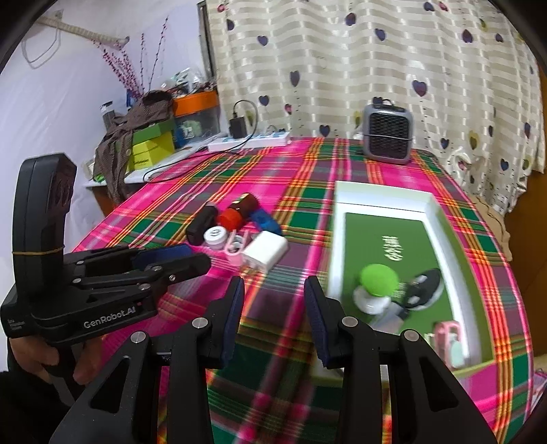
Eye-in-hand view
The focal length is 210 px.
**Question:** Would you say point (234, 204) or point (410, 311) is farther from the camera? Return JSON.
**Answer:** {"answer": "point (234, 204)"}

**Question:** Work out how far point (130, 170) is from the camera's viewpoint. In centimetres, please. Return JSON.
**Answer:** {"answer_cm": 64.3}

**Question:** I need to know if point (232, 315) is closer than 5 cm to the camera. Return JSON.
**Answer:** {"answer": false}

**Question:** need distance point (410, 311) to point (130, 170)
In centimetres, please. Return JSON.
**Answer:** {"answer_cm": 87.8}

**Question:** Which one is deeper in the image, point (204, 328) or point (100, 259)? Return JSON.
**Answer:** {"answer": "point (100, 259)"}

